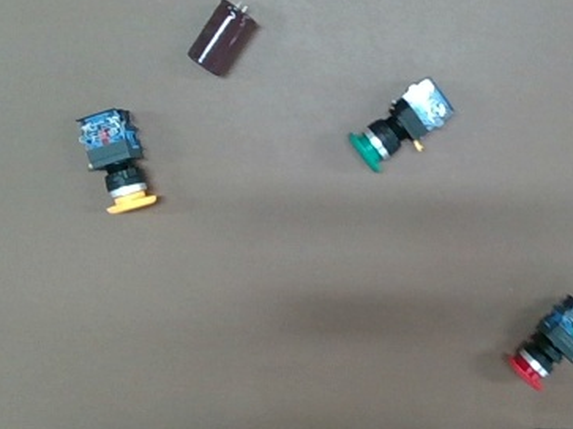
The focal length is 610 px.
The dark red capacitor near [229, 29] has a width of 3.0 centimetres.
The longest visible dimension of the dark red capacitor near [229, 29] is 5.4 centimetres.
Seen from the camera, the dark red capacitor near [229, 29] lies at a depth of 45.7 centimetres.
